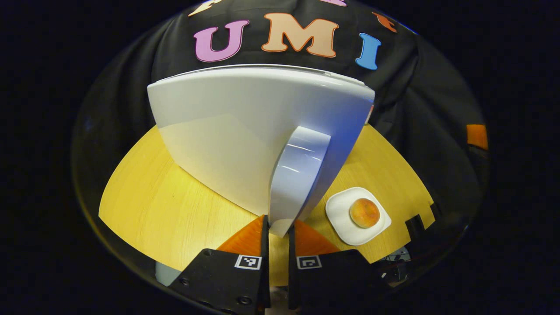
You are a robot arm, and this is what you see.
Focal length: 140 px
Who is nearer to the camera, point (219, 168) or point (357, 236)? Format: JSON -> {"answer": "point (219, 168)"}
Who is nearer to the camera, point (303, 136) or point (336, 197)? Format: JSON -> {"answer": "point (303, 136)"}
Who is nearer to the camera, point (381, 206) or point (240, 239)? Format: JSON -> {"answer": "point (240, 239)"}
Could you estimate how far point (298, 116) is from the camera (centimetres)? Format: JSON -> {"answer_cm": 7.4}
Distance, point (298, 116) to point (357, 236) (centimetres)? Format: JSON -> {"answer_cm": 26.1}
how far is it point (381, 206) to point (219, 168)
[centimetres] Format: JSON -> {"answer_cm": 33.0}
